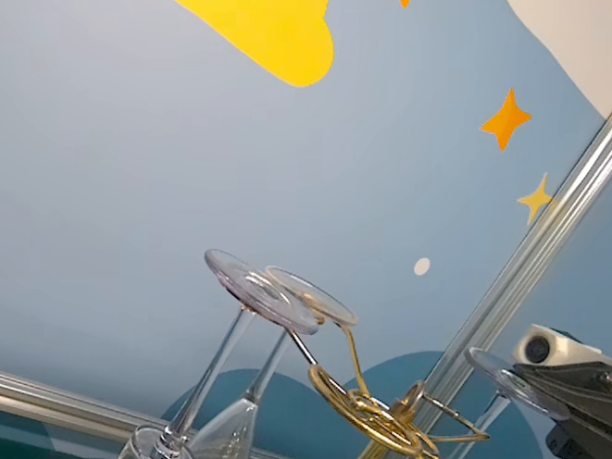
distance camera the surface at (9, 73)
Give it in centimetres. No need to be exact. 52 centimetres.
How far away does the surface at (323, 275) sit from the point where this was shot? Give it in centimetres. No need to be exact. 81 centimetres.
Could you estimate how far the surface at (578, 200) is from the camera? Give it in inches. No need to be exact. 37 inches.
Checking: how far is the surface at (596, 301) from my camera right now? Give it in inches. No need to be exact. 36 inches.
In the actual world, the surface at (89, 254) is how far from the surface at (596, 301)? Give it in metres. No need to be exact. 0.65 metres.
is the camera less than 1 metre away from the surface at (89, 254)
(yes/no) Yes.
